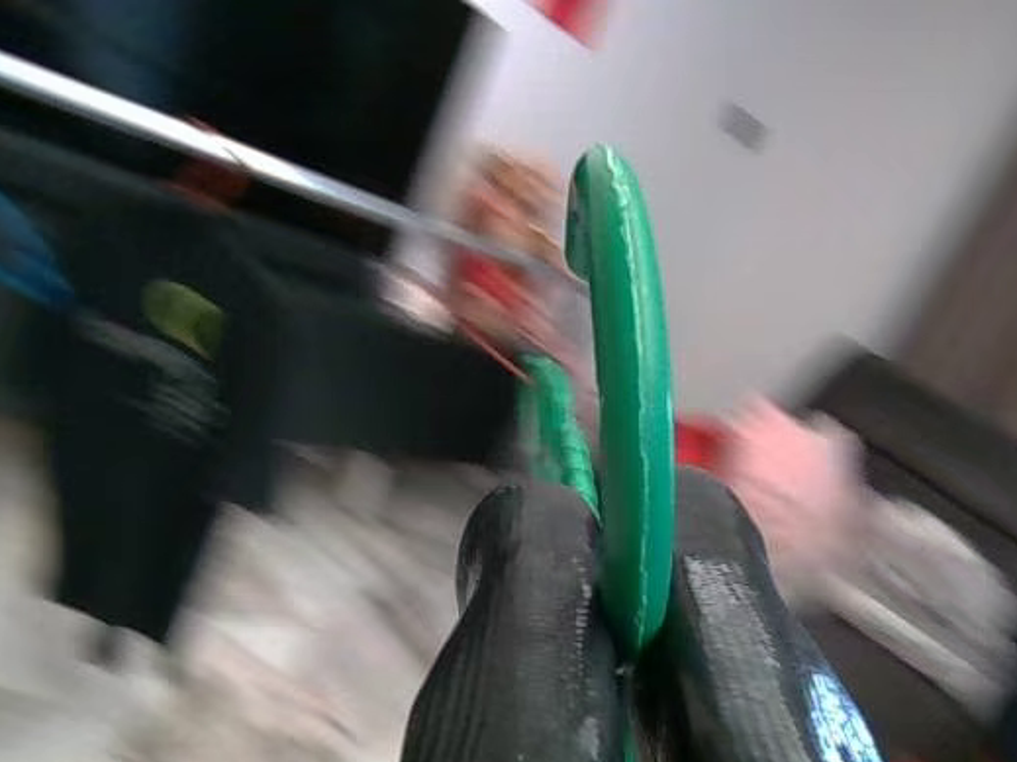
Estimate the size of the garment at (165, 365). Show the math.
Actual size ≈ 55.7 cm
Endpoints: (143, 634), (180, 197)
Size in pixels = sqrt((180 - 143)^2 + (634 - 197)^2) = 439 px
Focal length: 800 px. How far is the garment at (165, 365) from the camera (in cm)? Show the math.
Distance = focal length * actual size / size in pixels = 800 * 55.7 / 439 = 101.5 cm
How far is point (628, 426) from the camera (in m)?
0.06
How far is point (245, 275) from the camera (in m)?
0.89
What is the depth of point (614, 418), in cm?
6.5
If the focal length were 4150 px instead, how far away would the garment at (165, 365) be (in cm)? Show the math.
Distance = focal length * actual size / size in pixels = 4150 * 55.7 / 439 = 526.5 cm
